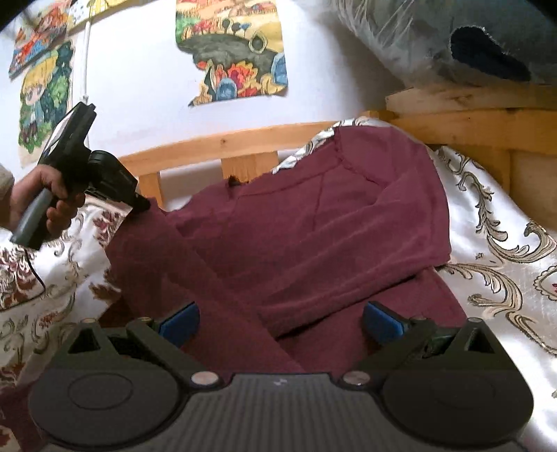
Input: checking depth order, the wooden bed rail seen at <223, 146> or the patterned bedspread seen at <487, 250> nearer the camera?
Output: the patterned bedspread
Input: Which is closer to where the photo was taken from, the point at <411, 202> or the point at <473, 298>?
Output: the point at <473, 298>
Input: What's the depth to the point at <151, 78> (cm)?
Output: 48.9 centimetres
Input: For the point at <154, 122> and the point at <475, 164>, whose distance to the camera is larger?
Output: the point at <154, 122>
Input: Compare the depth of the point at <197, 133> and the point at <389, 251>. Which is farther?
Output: the point at <197, 133>
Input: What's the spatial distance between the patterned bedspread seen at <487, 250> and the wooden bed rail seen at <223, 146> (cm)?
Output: 49.5 centimetres
